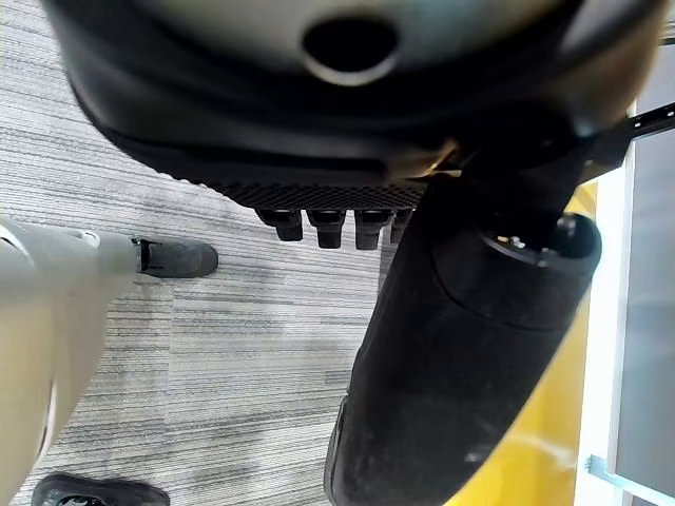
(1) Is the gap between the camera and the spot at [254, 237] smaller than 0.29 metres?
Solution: no
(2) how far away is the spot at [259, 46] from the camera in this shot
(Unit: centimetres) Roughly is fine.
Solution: 5 centimetres
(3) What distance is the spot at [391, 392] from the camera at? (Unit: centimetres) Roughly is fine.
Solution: 9 centimetres
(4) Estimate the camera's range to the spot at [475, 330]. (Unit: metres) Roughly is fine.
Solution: 0.08 metres
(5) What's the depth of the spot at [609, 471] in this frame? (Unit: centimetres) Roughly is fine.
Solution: 88 centimetres
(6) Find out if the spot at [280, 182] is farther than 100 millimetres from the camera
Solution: no
